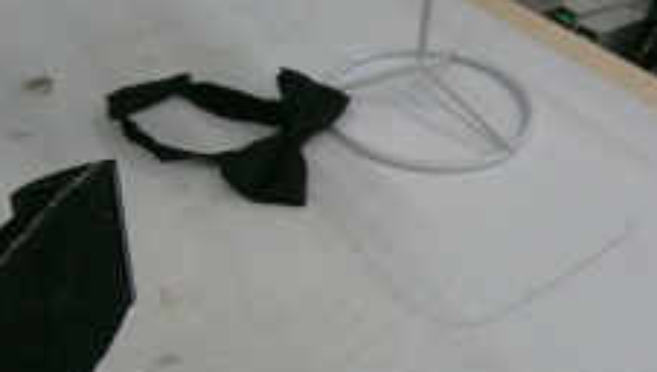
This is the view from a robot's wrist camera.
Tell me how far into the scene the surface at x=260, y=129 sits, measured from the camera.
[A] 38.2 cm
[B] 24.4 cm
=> A
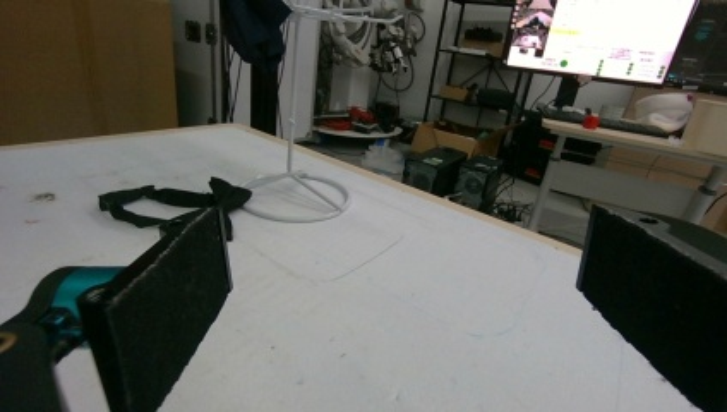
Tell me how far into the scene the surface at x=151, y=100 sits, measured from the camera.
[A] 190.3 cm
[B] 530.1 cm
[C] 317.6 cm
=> A
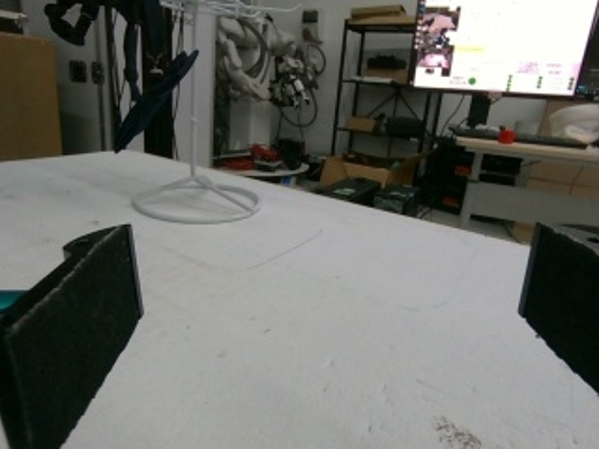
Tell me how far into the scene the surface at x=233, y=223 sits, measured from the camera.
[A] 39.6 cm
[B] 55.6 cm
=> A
